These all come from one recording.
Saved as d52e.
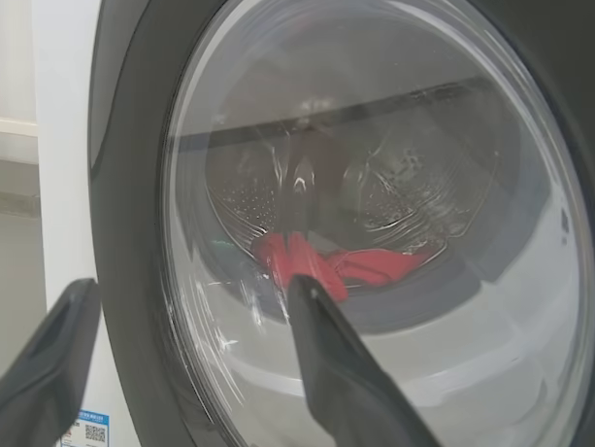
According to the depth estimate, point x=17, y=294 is 0.95 meters from the camera.
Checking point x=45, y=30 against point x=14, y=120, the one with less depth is point x=45, y=30.
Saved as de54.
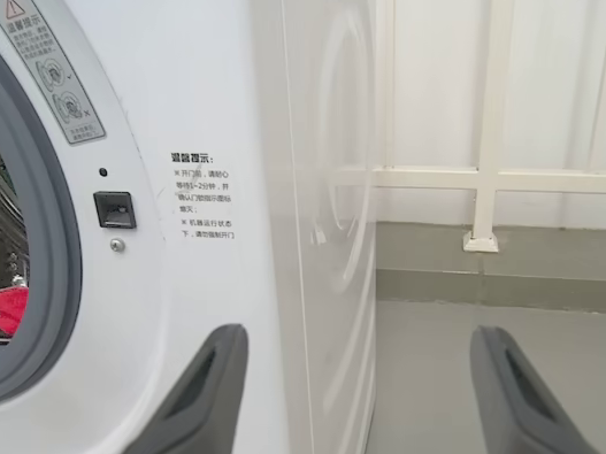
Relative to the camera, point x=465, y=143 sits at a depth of 1.32 meters.
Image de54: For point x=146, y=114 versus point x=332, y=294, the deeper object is point x=332, y=294.
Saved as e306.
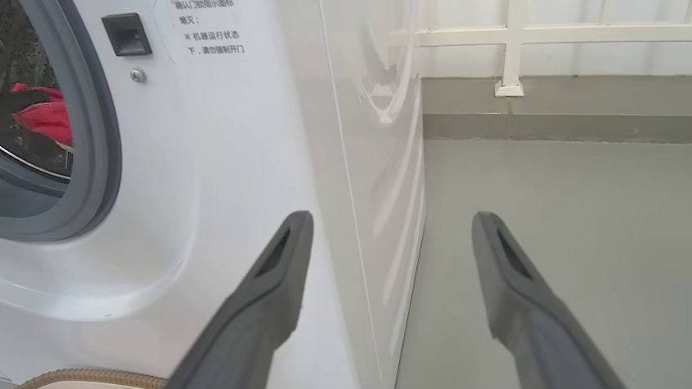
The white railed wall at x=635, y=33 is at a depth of 0.95 meters.
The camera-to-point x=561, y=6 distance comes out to 1.05 meters.
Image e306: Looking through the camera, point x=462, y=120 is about 1.05 meters away.
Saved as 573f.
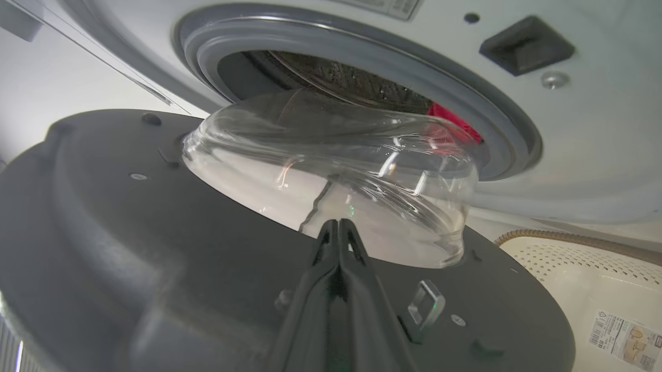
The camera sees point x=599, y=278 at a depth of 0.36 meters.
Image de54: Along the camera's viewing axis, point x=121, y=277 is 0.36 meters out.
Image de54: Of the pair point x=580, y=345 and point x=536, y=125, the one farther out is point x=536, y=125.
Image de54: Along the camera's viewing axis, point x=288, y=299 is 0.34 meters out.
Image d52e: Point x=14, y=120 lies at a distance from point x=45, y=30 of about 1.07 meters.
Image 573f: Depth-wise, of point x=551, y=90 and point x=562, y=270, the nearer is point x=551, y=90.
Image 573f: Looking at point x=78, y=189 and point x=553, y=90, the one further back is point x=78, y=189.
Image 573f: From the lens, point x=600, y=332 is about 0.38 meters away.
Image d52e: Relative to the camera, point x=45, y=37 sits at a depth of 0.38 meters.
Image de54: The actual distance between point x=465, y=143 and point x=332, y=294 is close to 0.94 meters.
